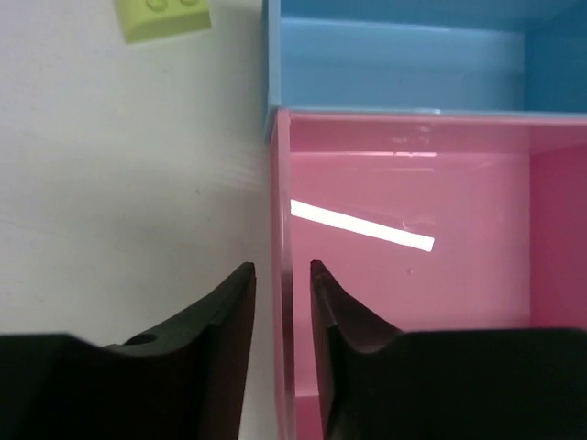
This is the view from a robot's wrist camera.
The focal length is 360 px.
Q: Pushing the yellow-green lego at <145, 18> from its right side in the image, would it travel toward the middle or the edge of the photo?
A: the edge
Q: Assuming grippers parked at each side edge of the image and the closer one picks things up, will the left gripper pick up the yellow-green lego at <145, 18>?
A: yes
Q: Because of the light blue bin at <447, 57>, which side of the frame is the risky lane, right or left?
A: right
